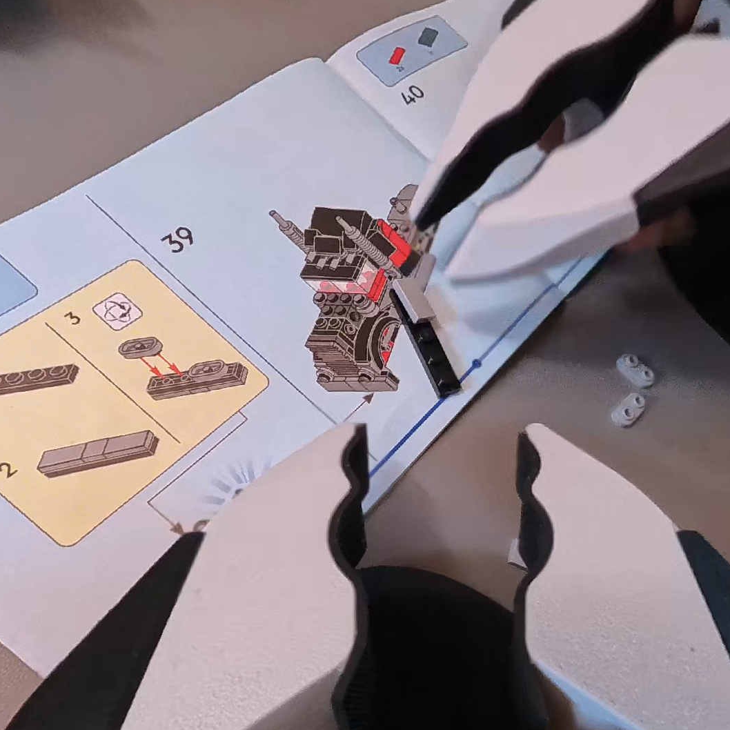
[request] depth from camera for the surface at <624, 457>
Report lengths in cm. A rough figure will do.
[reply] 19 cm
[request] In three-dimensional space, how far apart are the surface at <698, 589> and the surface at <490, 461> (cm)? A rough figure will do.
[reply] 11 cm
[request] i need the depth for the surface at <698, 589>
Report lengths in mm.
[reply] 70 mm
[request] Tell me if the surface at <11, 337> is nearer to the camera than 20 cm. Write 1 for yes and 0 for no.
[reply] 1
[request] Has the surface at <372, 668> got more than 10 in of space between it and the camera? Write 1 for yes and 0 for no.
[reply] 0
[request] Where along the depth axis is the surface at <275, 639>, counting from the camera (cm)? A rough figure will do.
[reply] 7 cm
